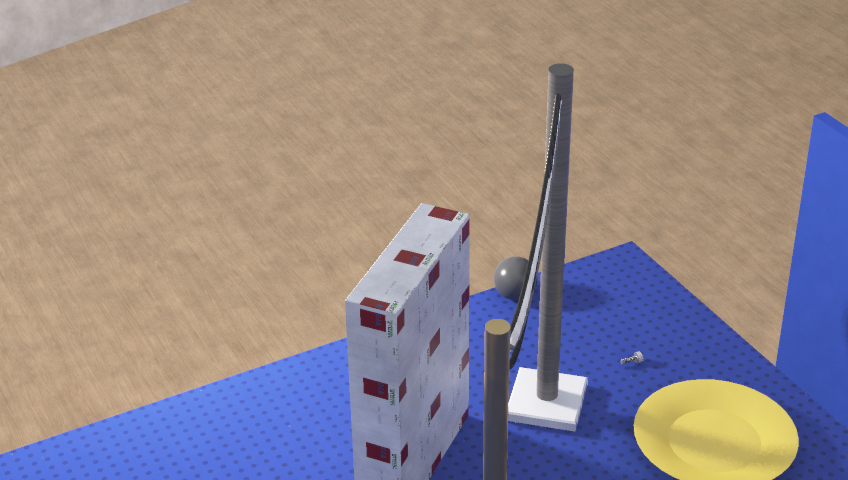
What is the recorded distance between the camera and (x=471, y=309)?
1.973 metres

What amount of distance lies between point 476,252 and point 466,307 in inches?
76.98

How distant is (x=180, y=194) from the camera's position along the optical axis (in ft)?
12.735

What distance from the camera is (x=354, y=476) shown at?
1655 millimetres

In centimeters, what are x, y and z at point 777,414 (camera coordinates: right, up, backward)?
(40.9, -20.2, -177.8)

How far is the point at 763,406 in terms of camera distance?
1.792 m

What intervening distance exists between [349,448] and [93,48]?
3.021 meters

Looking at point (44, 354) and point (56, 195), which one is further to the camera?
point (56, 195)

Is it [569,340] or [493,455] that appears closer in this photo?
[493,455]

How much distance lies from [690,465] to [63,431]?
1.775m

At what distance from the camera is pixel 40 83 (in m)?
4.364

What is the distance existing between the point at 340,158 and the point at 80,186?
0.669 metres

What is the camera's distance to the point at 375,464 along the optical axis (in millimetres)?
1631

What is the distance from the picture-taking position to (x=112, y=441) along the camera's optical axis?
1.776m

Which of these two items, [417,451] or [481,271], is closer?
[417,451]

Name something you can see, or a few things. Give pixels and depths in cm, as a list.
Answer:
- box [410, 348]: 156.1 cm

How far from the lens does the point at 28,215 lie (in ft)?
12.508

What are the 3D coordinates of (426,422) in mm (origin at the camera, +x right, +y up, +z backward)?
(3, -198, -1663)
